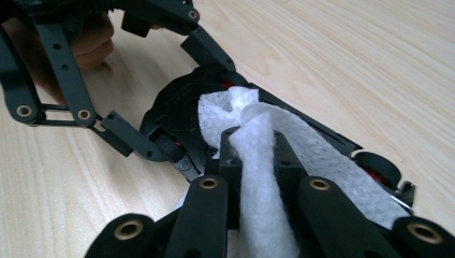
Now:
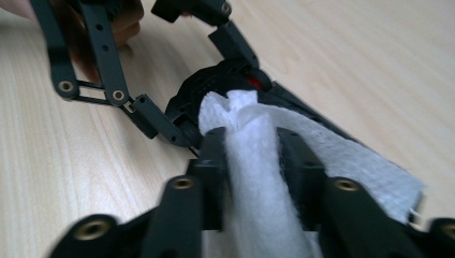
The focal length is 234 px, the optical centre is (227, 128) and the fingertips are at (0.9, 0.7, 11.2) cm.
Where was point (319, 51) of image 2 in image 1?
[300, 47]
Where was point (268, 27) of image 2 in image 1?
[247, 29]
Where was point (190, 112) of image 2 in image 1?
[166, 124]
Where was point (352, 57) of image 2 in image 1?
[335, 51]
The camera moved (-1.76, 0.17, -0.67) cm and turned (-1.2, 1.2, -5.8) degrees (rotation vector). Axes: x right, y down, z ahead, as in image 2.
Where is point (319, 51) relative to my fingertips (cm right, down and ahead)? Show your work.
Same point in image 1: (300, 47)
Lens distortion: small
Corrected for the turn = (300, 47) rotated by (1.2, -1.2, 5.8) degrees = (303, 50)
Disparity in x = 303 - 319 = -16 px
Pixels from centre = 303 - 227 = 76 px
Depth = (focal length * move right - pixels from centre * move ahead) / disparity = (234 * (-1.76) - 76 * (-0.67)) / (-16) = (-411.84 - (-50.92)) / (-16) = -360.92 / (-16) = 22.6 cm
Right of the camera ~ 9.0 cm
Down from the camera ~ -7.6 cm
From the fingertips = (right, down, depth) - fingertips = (9.0, -7.6, 22.6) - (0.9, 0.7, 11.2) = (8.1, -8.3, 11.4) cm
Is that point where the fingertips would close? no
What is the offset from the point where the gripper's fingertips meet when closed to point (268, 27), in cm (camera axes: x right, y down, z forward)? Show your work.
Same point in image 1: (247, 29)
Lens distortion: small
Corrected for the turn = (247, 29) rotated by (1.2, -1.2, 5.8) degrees = (252, 26)
Disparity in x = 252 - 268 = -16 px
Pixels from centre = 252 - 227 = 25 px
Depth = (focal length * move right - pixels from centre * move ahead) / disparity = (234 * (-1.76) - 25 * (-0.67)) / (-16) = (-411.84 - (-16.75)) / (-16) = -395.09 / (-16) = 24.7 cm
Right of the camera ~ 4.4 cm
Down from the camera ~ -10.8 cm
From the fingertips = (right, down, depth) - fingertips = (4.4, -10.8, 24.7) - (0.9, 0.7, 11.2) = (3.5, -11.5, 13.5) cm
Is that point where the fingertips would close? no
